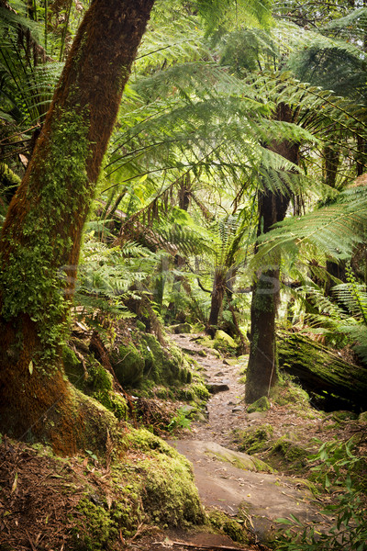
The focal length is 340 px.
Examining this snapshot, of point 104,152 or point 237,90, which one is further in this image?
point 237,90

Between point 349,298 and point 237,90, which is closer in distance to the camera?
point 237,90

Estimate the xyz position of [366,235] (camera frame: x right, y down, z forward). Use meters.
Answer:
(1.14, -0.25, 2.10)

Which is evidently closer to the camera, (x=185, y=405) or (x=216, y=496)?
(x=216, y=496)

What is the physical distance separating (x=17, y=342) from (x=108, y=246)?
263cm

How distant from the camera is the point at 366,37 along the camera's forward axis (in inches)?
165

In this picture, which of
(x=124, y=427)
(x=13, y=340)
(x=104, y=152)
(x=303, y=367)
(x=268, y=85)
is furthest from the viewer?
(x=303, y=367)

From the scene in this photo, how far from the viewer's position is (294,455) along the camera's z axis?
124 inches

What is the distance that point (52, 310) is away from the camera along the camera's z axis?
141cm

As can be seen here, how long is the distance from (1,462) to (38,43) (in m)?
2.35

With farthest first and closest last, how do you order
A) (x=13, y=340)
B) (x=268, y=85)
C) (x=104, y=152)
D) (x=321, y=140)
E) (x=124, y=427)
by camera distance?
(x=321, y=140) > (x=268, y=85) > (x=124, y=427) > (x=104, y=152) > (x=13, y=340)

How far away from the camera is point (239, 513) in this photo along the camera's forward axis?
184cm

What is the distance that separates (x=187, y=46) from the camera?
256 cm

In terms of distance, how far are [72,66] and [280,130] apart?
171cm

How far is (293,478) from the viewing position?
8.77ft

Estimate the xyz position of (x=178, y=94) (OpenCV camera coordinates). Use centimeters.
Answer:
(-3, -121, 227)

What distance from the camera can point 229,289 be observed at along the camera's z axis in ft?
26.9

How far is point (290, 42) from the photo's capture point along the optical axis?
3379 millimetres

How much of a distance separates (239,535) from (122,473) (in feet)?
2.18

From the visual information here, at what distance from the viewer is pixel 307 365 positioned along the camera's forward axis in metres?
4.69

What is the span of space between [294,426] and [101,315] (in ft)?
8.05

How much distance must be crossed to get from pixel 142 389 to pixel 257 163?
2477mm

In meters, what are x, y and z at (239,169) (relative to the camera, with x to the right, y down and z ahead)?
(0.42, -0.79, 2.52)
